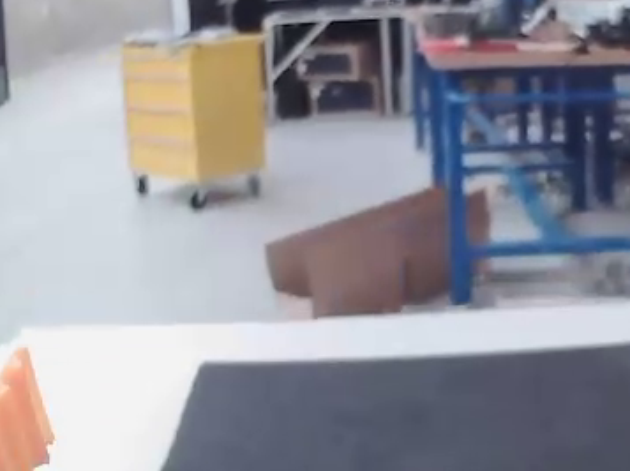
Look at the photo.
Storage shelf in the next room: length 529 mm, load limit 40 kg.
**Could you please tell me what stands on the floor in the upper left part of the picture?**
A yellow drawer cabinet on wheels

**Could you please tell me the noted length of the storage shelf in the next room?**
529 mm

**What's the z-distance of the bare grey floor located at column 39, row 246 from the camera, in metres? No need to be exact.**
Looks like 4.3 m.

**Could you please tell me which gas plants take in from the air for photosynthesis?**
Carbon dioxide

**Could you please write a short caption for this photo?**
A workshop seen from behind a white-edged table with a dark surface.

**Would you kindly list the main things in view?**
There is a yellow wheeled cabinet, a blue-framed workbench, some brown cardboard, a table with a dark surface, and an orange object at the edge.

